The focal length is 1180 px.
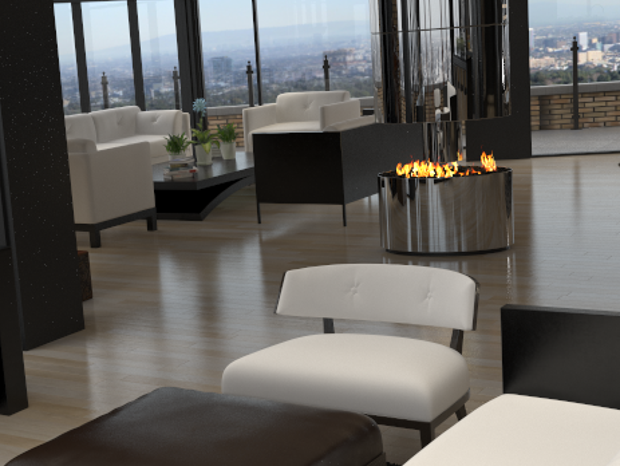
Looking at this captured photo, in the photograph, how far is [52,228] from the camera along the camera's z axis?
6.30 m

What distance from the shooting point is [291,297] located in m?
4.52

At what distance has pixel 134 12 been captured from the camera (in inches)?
526

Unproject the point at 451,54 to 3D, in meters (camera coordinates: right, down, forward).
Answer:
(0.89, -1.14, 7.74)

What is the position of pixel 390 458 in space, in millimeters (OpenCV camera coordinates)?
(291, 830, 4397)

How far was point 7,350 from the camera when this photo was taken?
16.6ft

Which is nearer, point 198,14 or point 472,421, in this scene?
point 472,421

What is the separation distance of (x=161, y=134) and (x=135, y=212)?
329cm

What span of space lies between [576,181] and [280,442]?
26.9ft

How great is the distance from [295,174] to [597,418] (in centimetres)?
642

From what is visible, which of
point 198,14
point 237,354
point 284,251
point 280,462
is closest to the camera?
point 280,462

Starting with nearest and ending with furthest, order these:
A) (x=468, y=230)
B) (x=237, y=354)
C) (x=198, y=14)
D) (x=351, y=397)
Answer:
(x=351, y=397) → (x=237, y=354) → (x=468, y=230) → (x=198, y=14)

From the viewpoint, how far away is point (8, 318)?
505 cm

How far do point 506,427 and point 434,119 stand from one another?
190 inches

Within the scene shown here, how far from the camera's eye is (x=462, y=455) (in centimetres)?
298

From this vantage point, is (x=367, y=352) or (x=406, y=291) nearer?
(x=367, y=352)

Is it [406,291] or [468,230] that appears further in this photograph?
[468,230]

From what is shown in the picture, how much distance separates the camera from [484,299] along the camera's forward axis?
266 inches

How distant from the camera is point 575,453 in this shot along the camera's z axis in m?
2.99

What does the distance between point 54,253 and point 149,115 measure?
6635 millimetres

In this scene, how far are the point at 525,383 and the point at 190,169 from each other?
7106mm

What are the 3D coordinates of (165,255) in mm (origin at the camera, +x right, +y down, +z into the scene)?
(-1064, 163, 8652)

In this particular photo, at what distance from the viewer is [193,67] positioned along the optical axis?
14300 millimetres
